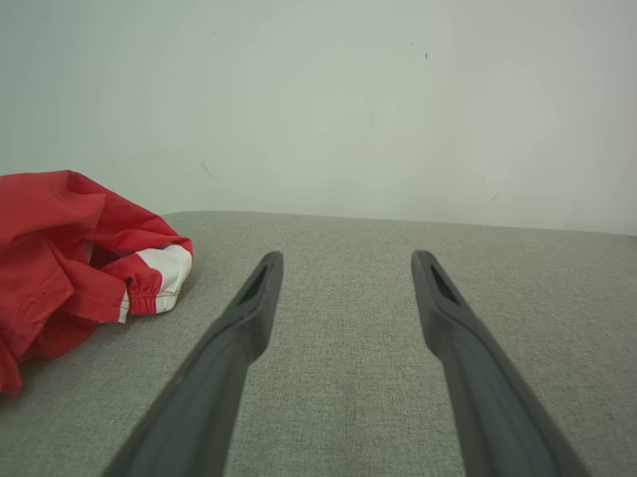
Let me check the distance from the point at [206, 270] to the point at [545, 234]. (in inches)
17.8
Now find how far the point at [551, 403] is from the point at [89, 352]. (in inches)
12.7
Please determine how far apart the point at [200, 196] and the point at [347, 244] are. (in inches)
15.0
